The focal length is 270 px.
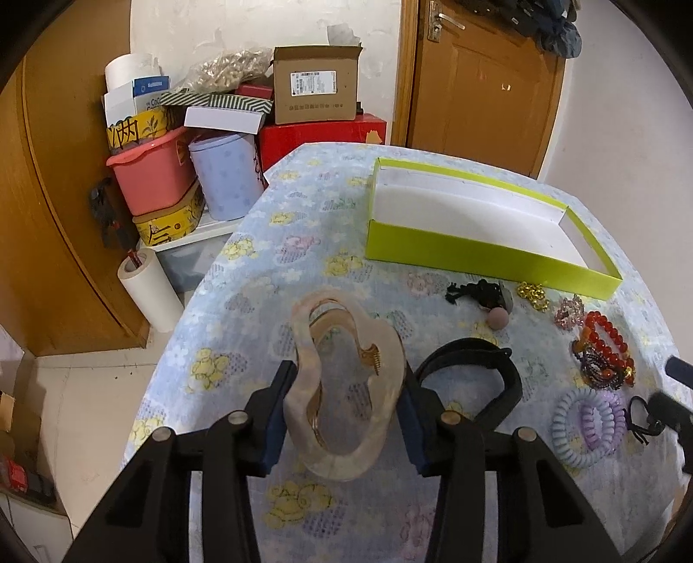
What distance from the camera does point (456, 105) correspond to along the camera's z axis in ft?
2.481

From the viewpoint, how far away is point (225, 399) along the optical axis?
4.84 inches

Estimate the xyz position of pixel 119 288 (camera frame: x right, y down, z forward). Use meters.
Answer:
(-0.630, -0.024, 0.556)

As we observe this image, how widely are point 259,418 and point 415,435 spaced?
0.050m

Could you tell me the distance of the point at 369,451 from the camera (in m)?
0.081

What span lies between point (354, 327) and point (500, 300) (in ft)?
0.348

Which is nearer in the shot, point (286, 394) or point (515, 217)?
point (286, 394)

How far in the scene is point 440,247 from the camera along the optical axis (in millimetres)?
180

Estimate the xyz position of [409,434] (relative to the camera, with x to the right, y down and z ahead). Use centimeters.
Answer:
(2.2, 4.6, 8.0)

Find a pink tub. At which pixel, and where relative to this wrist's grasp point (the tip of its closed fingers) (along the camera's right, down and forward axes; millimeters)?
[151,173], offset (-500, -360, 379)

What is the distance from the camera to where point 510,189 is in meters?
0.266

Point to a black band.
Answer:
(471, 381)

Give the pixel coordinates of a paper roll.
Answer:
[147, 285]

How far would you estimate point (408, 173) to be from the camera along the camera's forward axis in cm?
27.8

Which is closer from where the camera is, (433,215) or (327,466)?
(327,466)

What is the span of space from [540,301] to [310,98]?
0.750 metres

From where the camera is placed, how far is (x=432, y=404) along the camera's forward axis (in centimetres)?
8.3

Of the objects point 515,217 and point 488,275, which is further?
point 515,217

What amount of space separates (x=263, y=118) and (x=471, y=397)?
730 millimetres

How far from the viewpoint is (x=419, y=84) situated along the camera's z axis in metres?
0.689
